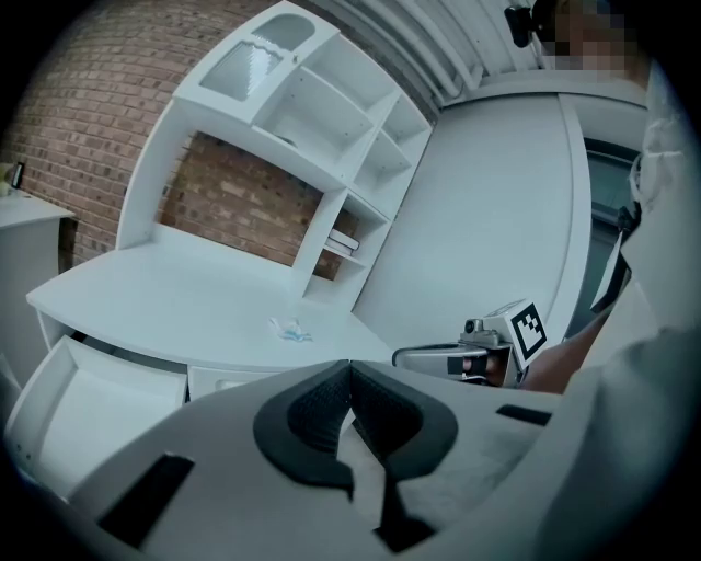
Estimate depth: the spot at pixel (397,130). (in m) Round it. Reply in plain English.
Roughly 0.81m from the viewpoint.
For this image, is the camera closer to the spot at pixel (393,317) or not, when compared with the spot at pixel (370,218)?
No
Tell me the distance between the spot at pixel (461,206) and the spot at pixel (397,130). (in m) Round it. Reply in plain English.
approx 0.63m
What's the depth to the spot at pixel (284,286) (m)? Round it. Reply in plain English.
Estimated at 0.75m.
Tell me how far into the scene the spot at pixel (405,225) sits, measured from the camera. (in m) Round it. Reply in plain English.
Its depth is about 1.13m.
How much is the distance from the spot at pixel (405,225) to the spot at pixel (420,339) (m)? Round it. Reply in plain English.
Just about 0.78m.
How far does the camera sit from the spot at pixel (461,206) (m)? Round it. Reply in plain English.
Around 0.86m.
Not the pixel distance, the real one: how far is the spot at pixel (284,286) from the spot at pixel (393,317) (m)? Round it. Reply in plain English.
approx 0.70m
